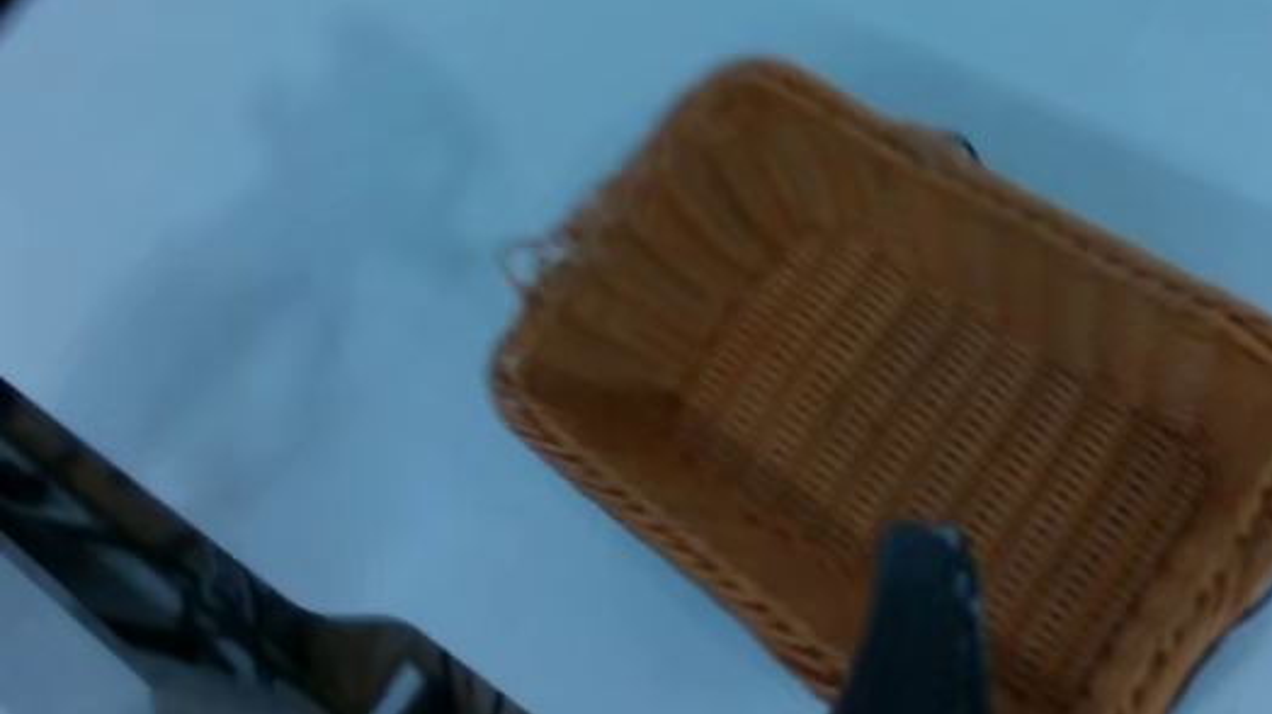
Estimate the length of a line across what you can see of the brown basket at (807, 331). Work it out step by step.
Real span ~ 31.9 cm
Edges: (553, 243), (1243, 611)
Apparent span = sqrt((1243 - 553)**2 + (611 - 243)**2) = 782 px
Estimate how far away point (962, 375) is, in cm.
67.7
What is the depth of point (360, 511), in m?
0.753
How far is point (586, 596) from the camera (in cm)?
70.9
